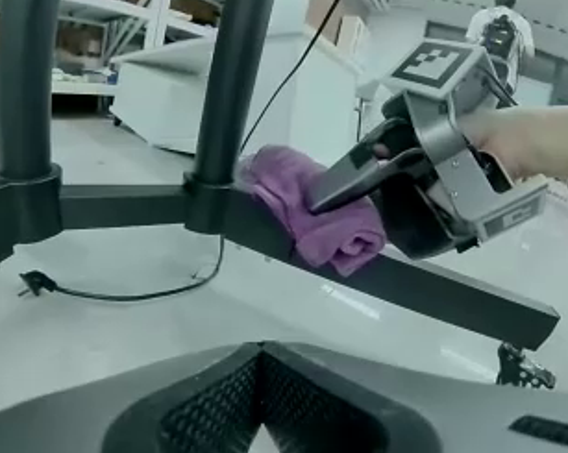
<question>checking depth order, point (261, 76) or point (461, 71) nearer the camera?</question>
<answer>point (461, 71)</answer>
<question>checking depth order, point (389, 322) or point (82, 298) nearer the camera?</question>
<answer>point (82, 298)</answer>
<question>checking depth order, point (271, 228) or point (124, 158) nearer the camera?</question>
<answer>point (271, 228)</answer>
